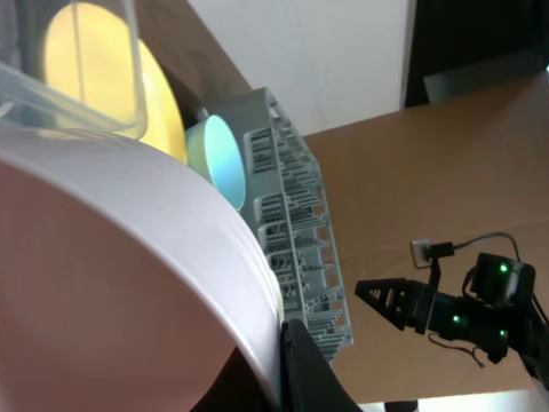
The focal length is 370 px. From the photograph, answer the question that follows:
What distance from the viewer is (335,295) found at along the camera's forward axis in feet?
3.037

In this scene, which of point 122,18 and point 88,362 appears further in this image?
point 122,18

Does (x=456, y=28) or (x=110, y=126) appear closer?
(x=110, y=126)

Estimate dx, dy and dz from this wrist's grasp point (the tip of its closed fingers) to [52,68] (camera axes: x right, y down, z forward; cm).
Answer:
(-15.3, -12.9, 16.0)

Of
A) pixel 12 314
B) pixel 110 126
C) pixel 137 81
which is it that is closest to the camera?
pixel 12 314

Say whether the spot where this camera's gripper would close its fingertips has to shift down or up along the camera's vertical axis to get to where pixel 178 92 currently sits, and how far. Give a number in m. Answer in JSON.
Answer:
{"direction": "up", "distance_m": 0.182}

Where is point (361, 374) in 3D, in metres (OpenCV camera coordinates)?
(0.248, 0.479, 1.049)

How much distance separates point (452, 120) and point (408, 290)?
30.81 inches

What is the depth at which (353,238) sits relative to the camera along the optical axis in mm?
1114

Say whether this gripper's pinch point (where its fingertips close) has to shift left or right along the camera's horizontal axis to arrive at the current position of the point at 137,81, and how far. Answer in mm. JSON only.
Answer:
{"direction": "left", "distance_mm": 72}

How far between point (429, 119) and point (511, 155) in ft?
0.797

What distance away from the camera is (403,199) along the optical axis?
1091 mm

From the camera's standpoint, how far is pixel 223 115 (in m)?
0.549

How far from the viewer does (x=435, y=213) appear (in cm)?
106.1

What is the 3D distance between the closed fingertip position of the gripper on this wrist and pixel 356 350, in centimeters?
106.6

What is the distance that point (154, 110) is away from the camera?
1.298 feet

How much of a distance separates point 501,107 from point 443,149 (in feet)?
0.649

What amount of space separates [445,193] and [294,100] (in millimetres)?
508

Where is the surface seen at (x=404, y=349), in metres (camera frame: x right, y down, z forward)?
(0.362, 0.401, 1.031)

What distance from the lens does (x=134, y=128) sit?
183 mm

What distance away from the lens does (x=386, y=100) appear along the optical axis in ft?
3.473

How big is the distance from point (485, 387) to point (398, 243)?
435mm

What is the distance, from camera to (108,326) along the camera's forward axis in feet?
0.399

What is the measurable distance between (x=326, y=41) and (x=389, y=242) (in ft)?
1.941

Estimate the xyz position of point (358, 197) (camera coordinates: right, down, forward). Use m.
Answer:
(0.255, -0.026, 1.129)

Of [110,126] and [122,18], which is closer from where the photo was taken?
[110,126]

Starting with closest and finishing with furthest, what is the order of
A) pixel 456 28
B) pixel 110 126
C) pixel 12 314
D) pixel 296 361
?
pixel 296 361
pixel 12 314
pixel 110 126
pixel 456 28
